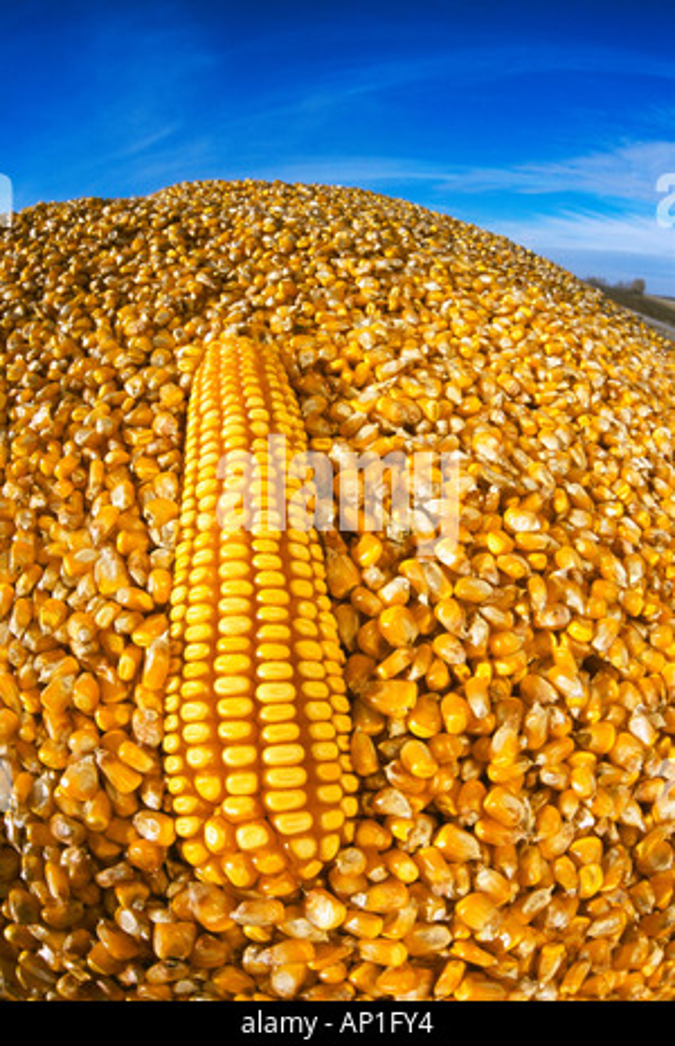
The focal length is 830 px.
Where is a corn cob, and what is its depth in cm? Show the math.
Pixel: (250, 642)
Edge pixels: (237, 340), (264, 889)
Size in pixels = sqrt((264 - 237)^2 + (889 - 340)^2) = 550 px
Real size: about 16.0 cm
Depth = focal length * real size / size in pixels = 830 * 16.0 / 550 = 24.1 cm
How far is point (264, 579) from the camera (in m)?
0.252
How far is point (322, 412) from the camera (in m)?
0.329
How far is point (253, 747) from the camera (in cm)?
23.0
